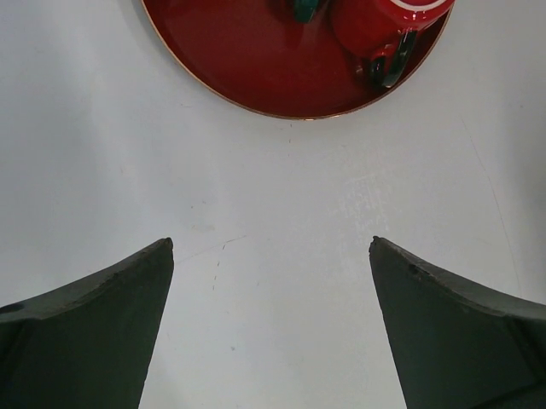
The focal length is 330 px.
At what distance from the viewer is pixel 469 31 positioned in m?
0.336

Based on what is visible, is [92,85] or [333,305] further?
[333,305]

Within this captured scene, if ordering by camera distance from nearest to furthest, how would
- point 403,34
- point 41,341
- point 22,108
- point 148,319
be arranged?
point 41,341 < point 148,319 < point 403,34 < point 22,108

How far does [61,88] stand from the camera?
31.3cm

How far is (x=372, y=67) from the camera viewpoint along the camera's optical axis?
31.7 centimetres

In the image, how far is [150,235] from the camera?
0.335 metres

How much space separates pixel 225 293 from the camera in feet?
1.138

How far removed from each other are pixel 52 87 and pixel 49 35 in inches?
1.83

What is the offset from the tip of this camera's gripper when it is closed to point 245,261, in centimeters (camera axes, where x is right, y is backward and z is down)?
(-2.8, -19.5, 4.3)

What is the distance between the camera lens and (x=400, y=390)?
37.7cm

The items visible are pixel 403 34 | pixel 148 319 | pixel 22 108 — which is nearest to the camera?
pixel 148 319

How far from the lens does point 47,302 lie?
0.263 ft

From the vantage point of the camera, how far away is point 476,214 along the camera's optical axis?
35.8cm

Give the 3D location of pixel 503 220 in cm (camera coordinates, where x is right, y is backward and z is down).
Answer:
(25.3, -36.2, 2.0)

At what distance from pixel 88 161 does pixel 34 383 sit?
0.300 m

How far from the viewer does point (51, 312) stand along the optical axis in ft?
0.237

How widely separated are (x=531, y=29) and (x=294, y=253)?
1.102ft

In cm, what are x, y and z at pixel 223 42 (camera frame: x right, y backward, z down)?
(-4.8, -31.8, -15.3)

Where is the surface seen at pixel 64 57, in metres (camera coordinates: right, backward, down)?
(-0.197, -0.310, -0.136)

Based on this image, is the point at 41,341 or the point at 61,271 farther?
the point at 61,271

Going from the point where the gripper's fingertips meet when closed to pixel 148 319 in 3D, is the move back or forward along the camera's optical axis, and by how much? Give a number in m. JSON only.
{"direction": "back", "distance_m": 0.030}

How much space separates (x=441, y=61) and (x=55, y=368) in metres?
0.389

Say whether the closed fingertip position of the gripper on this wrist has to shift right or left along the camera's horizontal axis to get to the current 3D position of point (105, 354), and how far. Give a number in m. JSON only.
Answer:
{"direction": "left", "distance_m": 0.044}

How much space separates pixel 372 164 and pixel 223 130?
0.508 ft

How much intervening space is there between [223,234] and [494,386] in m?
0.290

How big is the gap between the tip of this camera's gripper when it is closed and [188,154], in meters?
0.209

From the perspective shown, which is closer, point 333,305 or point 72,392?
point 72,392
